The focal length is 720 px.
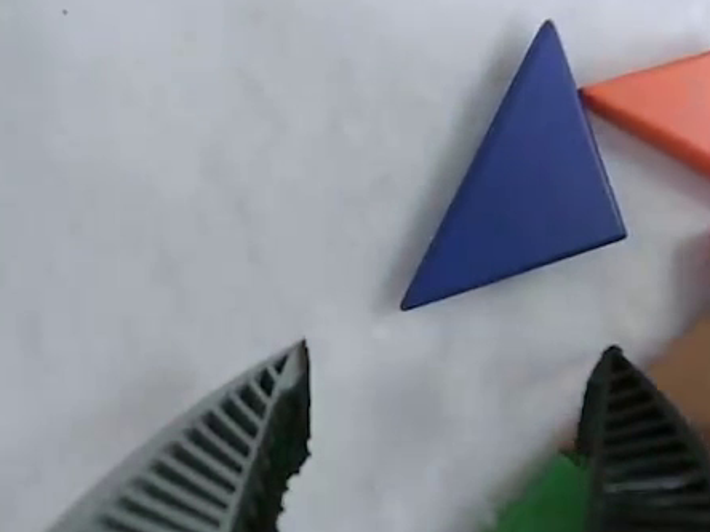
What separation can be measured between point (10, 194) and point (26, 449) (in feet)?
0.164

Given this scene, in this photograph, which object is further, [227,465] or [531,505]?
[531,505]

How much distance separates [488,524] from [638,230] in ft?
0.212

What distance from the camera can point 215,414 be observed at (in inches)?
4.09

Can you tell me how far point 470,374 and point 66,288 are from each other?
0.081 m

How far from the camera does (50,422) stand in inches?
5.58

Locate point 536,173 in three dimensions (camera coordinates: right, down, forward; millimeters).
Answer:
(34, -18, 136)

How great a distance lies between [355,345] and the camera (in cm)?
14.3

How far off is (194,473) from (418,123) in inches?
3.17

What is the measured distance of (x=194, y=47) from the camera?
0.468 feet

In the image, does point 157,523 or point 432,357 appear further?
point 432,357

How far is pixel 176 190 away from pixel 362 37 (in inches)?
1.89

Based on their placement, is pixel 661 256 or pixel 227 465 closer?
pixel 227 465

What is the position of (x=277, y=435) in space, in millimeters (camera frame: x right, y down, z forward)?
(-11, 24, 105)

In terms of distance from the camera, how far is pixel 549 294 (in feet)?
0.470

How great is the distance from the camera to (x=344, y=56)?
5.63 inches

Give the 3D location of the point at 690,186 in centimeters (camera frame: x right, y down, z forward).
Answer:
(6.7, -1.6, 14.4)

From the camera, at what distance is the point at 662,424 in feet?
0.338

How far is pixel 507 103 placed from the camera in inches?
5.40

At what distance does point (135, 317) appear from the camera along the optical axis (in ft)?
0.466

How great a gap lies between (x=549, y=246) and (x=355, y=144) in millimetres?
42
